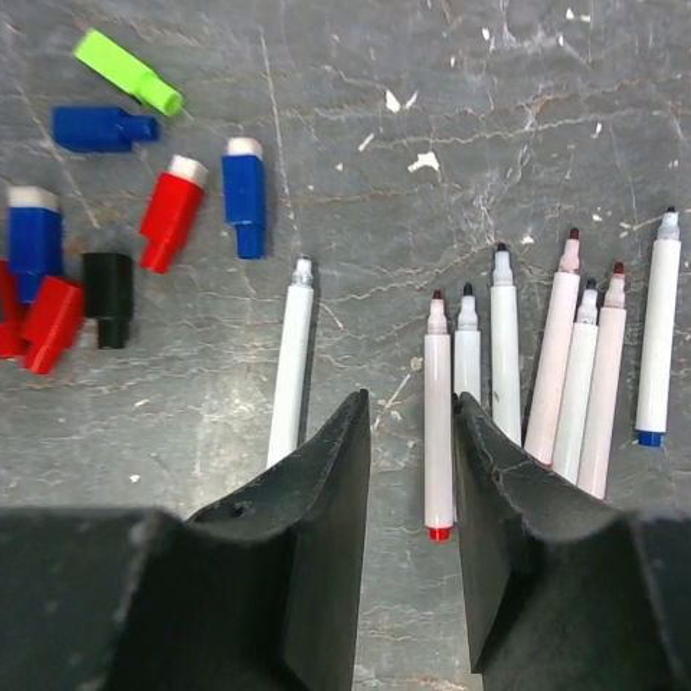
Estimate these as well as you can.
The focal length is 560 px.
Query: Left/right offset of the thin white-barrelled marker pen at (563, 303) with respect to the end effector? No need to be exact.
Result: Right 5 cm.
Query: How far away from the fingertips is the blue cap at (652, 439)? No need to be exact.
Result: Approximately 9 cm.
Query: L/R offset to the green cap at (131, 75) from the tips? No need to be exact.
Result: Left 10 cm.
